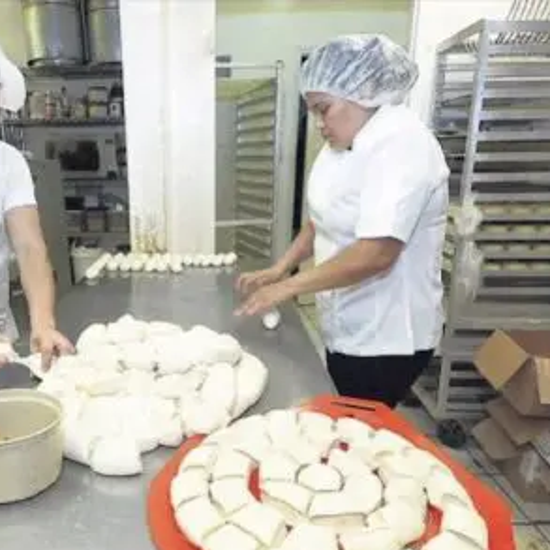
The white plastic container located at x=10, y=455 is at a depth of 1.2 m.
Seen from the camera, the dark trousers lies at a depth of 2.2 m.
